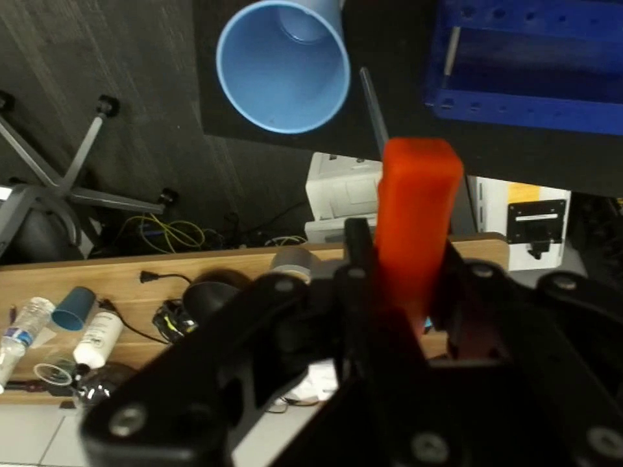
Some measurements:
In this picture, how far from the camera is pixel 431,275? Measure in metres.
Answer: 0.14 metres.
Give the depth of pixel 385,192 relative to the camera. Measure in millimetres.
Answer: 130 millimetres.
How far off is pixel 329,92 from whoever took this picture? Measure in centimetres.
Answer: 36 centimetres.
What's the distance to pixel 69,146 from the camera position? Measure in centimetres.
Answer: 171 centimetres.
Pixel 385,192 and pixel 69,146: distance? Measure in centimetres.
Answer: 183 centimetres.
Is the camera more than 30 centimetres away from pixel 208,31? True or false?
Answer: True.
